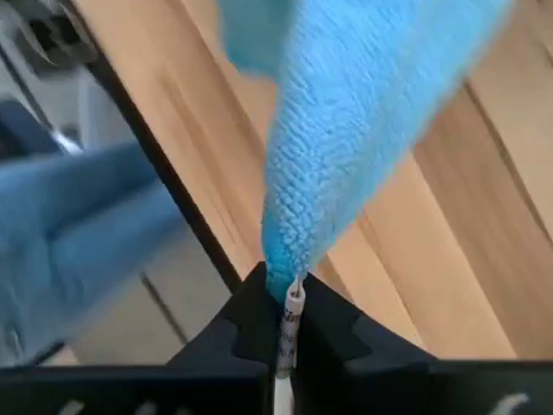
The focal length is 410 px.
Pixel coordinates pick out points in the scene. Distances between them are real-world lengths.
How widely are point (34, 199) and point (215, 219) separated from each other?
1.886 ft

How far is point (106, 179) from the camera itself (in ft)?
2.829

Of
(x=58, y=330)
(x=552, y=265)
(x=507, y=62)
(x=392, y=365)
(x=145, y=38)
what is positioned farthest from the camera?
(x=58, y=330)

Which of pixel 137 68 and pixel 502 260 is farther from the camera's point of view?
pixel 137 68

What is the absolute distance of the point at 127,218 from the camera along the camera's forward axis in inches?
34.87

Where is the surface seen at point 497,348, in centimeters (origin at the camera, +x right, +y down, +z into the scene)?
(13.8, 8.9, 26.8)

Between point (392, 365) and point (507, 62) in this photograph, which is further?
point (507, 62)

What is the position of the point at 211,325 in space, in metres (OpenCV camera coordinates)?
(-0.011, 0.020, 0.069)

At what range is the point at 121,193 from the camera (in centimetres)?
89.7

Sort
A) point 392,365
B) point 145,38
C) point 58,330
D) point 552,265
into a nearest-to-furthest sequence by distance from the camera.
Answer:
1. point 392,365
2. point 552,265
3. point 145,38
4. point 58,330

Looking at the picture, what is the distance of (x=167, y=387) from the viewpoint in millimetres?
34

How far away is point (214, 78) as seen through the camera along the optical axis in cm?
28.3

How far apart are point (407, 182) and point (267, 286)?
0.183 meters

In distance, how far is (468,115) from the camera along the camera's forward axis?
0.219 meters

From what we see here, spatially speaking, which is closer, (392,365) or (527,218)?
(392,365)

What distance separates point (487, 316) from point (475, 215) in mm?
69

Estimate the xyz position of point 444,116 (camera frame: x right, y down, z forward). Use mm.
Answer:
(88, -48, 225)

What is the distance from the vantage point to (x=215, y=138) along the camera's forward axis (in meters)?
0.305

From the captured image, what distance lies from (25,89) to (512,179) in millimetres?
1930

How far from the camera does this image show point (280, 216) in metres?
0.095

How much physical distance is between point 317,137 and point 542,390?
74 mm

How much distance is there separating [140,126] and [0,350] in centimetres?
57.5

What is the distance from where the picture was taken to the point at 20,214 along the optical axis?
714 mm
